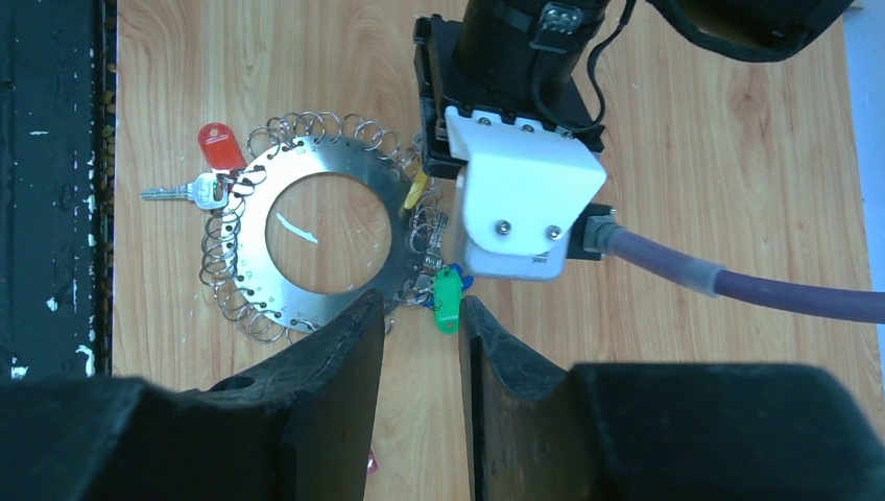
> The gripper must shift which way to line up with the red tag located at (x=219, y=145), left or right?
left
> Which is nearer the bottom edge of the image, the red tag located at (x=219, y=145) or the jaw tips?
the jaw tips
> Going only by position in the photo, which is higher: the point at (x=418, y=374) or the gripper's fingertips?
the gripper's fingertips
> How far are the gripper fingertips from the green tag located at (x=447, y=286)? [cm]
18.4
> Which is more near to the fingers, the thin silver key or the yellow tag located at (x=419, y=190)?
yellow tag
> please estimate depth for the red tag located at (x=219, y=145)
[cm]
29.9
